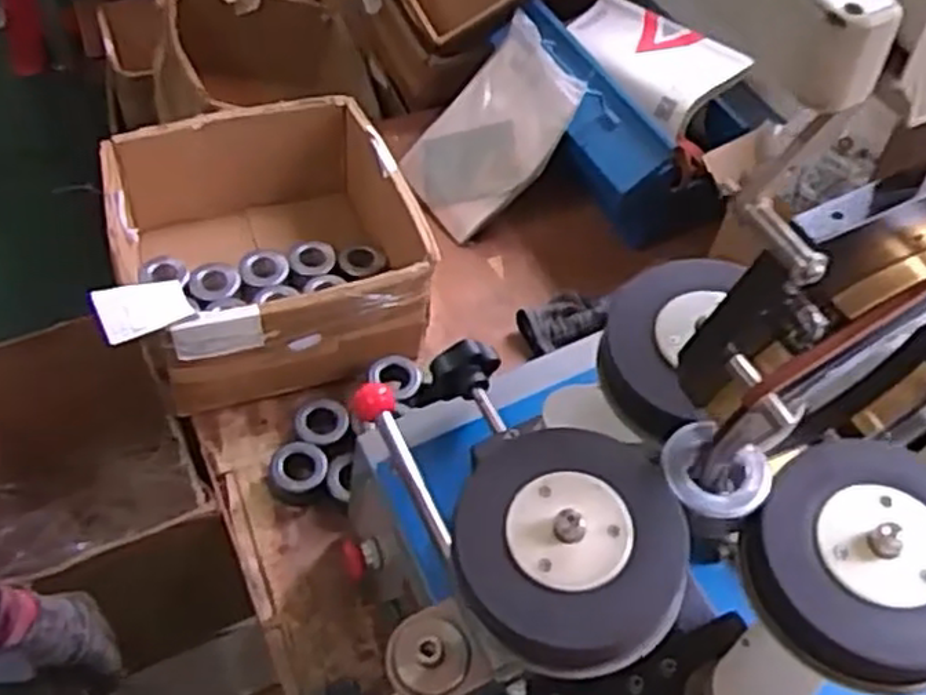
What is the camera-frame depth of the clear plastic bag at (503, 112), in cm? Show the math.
Opposite edges: (553, 58), (432, 213)
Real span across the line of sight: about 27.4 cm
Span in the image = sqrt((553 - 432)^2 + (213 - 58)^2) = 197 px
Focal length: about 890 px
Depth = focal length * real span / span in the image = 890 * 27.4 / 197 = 123.8 cm
